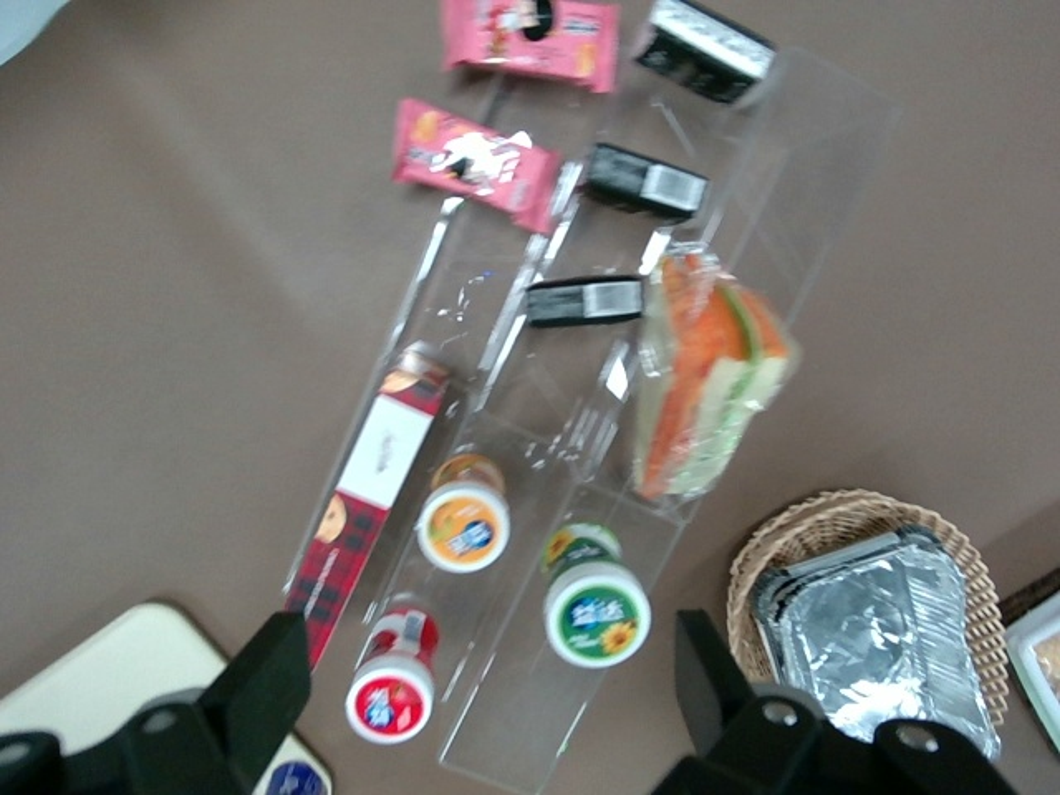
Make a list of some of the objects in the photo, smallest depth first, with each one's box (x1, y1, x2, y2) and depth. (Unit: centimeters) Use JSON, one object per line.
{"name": "wrapped sandwich", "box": [634, 243, 798, 499], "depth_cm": 29.9}
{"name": "white plastic object", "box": [416, 482, 510, 573], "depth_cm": 39.2}
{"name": "white plastic object", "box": [344, 651, 434, 745], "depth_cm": 41.0}
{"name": "pink snack package", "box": [441, 0, 619, 93], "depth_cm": 43.9}
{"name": "red plaid box", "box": [285, 344, 447, 667], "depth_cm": 44.0}
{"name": "pink snack package", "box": [393, 99, 561, 234], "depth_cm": 44.6}
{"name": "clear plastic tray", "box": [364, 51, 896, 793], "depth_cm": 52.6}
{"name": "wicker basket", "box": [727, 490, 1009, 727], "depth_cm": 54.1}
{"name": "silver foil package", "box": [752, 525, 1000, 759], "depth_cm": 54.5}
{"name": "white plastic object", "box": [0, 601, 336, 795], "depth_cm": 57.8}

